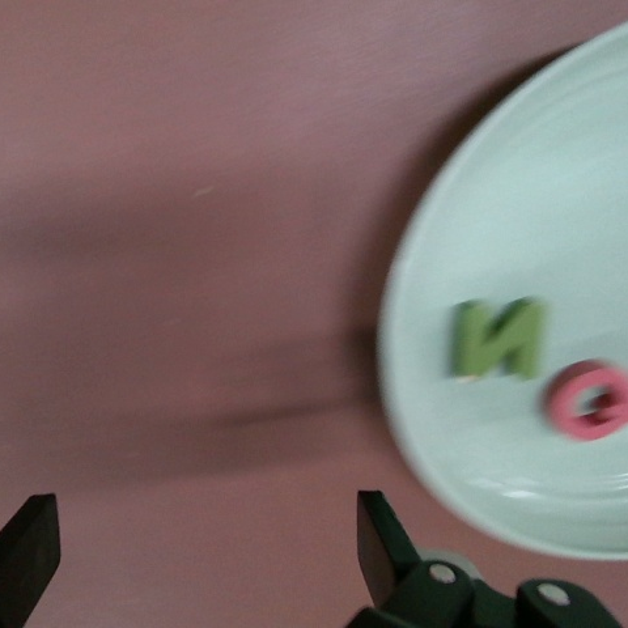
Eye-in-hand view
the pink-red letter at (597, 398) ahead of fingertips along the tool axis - 1.5 inches
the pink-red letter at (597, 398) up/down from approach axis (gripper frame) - 0.9 inches up
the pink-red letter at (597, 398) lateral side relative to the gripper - Right
